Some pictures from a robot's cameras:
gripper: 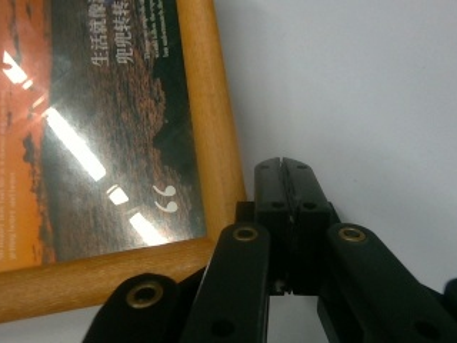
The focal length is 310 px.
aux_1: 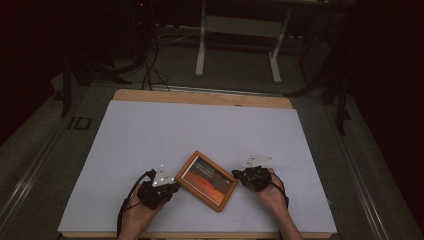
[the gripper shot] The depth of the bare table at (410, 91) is 14 centimeters.
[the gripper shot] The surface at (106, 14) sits 12 centimeters from the camera.
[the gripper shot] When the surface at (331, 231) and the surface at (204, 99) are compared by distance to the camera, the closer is the surface at (331, 231).
